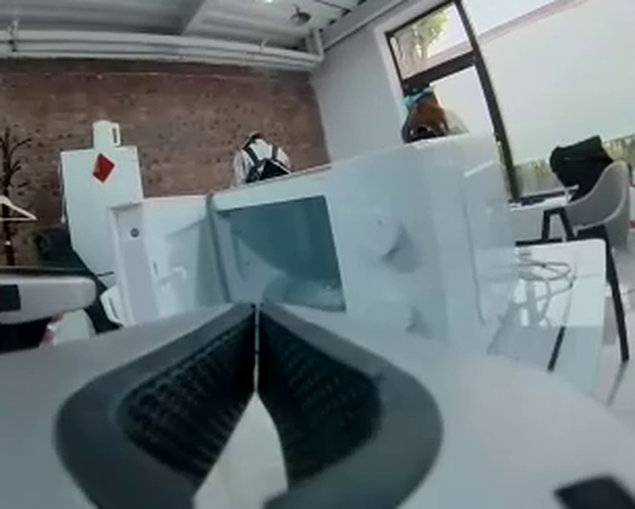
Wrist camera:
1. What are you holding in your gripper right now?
You don't appear to be holding anything; the gripper's fingertips are together with nothing visible between them.
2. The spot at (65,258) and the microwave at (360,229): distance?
5.6 ft
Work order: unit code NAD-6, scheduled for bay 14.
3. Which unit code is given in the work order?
NAD-6
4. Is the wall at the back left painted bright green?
No, it's brown brick.
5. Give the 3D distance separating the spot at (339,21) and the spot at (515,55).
6.4 ft
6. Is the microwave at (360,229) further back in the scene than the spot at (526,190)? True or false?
false
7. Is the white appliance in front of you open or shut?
It is open, with its door swung out to the left.
